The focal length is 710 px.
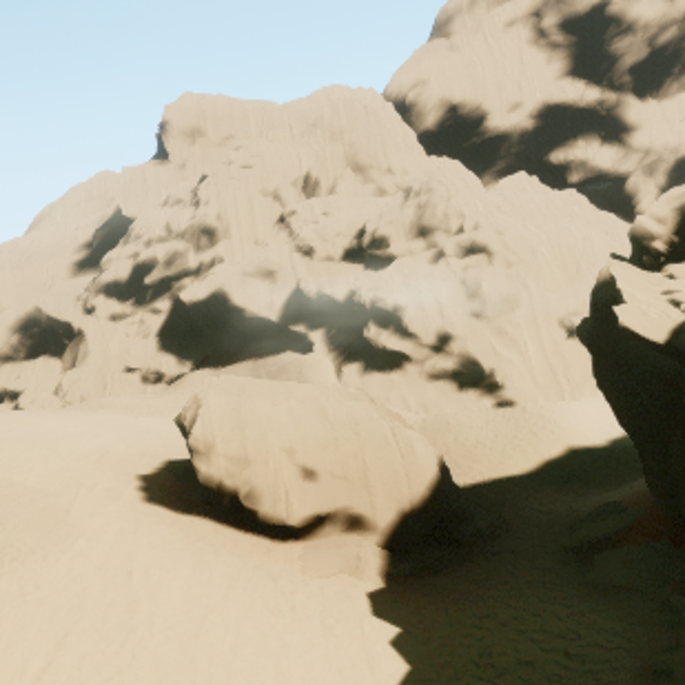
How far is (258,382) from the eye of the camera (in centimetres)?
2772

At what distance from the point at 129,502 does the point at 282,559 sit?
258 inches

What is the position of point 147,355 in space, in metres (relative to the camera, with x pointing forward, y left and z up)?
(59.20, 16.74, -1.28)

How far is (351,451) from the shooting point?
76.8 feet

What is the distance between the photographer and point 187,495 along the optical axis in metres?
25.6

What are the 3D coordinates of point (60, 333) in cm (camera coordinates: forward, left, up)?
(6377, 2621, 71)

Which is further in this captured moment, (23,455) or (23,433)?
(23,433)

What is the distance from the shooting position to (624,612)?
61.0ft

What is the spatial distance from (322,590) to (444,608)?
133 inches

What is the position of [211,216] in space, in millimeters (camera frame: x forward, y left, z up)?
(61516, 11423, 10498)

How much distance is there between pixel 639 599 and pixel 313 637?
8806 mm

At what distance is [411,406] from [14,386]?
3949 cm

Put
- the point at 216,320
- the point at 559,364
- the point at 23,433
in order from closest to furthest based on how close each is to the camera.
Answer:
1. the point at 23,433
2. the point at 559,364
3. the point at 216,320

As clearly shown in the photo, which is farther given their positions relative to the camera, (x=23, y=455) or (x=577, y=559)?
(x=23, y=455)

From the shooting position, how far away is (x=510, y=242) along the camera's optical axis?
45139 millimetres

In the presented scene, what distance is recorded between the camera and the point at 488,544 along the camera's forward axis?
24.1 m

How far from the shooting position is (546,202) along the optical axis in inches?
2615

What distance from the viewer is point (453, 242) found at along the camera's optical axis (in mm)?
48210

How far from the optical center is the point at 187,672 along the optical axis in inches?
571

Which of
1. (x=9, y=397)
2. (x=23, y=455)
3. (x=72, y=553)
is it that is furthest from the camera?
(x=9, y=397)

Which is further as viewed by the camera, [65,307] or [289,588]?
[65,307]

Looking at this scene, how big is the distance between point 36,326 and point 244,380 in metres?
45.5

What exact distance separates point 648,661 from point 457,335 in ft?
90.1
